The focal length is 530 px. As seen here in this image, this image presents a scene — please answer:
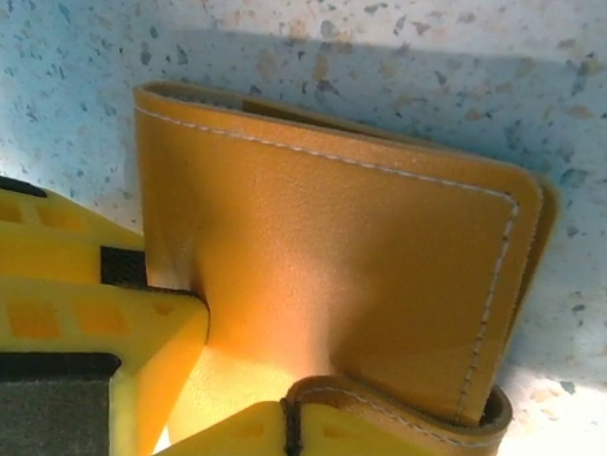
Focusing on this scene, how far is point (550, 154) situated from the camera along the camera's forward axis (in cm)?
8.1

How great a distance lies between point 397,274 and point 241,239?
0.096ft

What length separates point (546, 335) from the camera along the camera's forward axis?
0.093 metres

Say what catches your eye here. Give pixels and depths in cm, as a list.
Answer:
- strap [394,411]: 9.1 cm

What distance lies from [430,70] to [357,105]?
0.014 m

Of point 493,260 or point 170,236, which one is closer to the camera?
point 493,260

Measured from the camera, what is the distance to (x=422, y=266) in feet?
0.261

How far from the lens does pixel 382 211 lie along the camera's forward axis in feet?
0.260

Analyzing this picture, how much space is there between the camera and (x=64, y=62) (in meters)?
0.121

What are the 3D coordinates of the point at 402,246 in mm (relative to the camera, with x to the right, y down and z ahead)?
(15, 3, 80)

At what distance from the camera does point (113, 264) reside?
11.4cm

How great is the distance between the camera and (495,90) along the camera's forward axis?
0.265ft

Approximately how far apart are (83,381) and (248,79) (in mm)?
60

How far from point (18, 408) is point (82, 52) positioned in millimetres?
81

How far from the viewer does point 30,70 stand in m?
0.128

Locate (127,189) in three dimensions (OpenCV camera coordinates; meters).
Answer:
(-0.044, -0.009, 0.129)

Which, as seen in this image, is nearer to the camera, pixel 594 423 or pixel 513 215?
pixel 513 215

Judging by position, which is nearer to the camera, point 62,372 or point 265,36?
point 62,372
